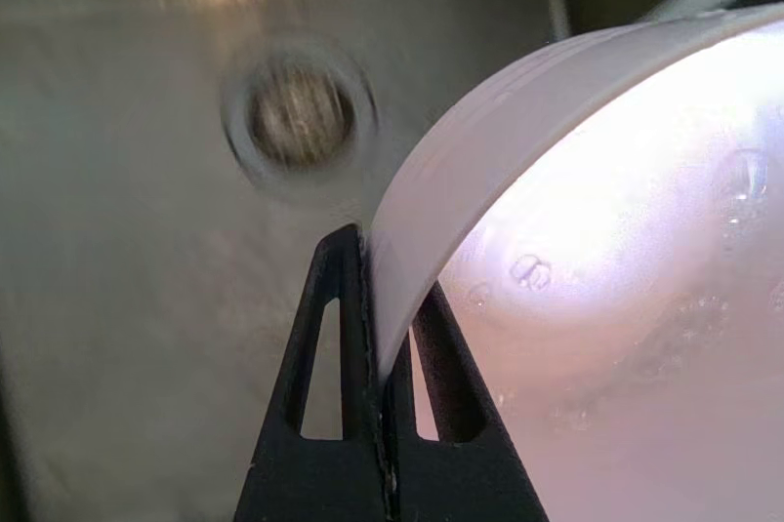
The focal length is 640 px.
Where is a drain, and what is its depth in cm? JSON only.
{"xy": [296, 109], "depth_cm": 47.7}
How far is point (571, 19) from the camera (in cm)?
51.9
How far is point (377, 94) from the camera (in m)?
0.495
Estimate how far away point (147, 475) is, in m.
0.448
